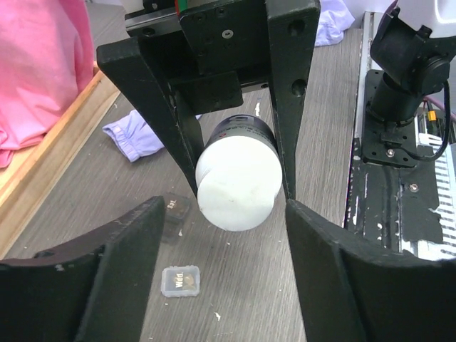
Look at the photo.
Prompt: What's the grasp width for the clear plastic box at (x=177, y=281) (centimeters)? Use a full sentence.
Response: For the clear plastic box at (x=177, y=281), the width is 4 centimeters.

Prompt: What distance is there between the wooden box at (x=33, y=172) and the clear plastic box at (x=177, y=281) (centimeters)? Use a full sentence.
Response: The Euclidean distance from the wooden box at (x=33, y=172) to the clear plastic box at (x=177, y=281) measures 24 centimeters.

